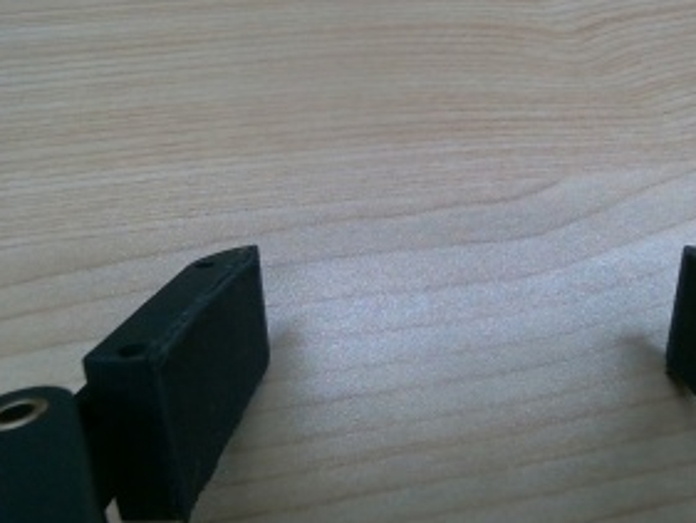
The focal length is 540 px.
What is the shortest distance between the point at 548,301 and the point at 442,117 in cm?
5.4

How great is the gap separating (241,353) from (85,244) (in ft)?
0.21

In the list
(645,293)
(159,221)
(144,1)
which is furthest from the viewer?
(144,1)

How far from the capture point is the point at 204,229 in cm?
12.7

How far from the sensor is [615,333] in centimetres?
10.4

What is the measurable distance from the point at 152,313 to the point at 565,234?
0.281 ft

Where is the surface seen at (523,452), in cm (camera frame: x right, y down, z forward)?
(3.3, 3.6, 9.7)

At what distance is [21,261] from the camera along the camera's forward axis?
12.8 cm

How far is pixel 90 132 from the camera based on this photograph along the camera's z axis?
142mm

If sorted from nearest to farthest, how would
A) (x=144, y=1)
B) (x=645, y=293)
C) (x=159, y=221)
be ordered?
(x=645, y=293), (x=159, y=221), (x=144, y=1)

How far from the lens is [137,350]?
0.218 ft

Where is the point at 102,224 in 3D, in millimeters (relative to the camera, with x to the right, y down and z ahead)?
(-55, -9, 130)

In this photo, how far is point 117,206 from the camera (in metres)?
0.13

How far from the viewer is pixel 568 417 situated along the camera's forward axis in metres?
0.10

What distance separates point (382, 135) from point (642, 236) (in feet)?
0.21

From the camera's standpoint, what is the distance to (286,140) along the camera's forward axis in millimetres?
135

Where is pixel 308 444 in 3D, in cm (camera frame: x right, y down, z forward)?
(-0.7, 3.4, 10.3)

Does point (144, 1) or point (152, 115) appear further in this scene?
point (144, 1)

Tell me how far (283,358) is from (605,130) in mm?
94

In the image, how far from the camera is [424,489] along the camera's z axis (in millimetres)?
97

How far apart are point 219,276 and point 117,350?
0.78 inches

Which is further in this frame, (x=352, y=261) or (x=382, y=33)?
(x=382, y=33)

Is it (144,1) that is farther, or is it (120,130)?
(144,1)
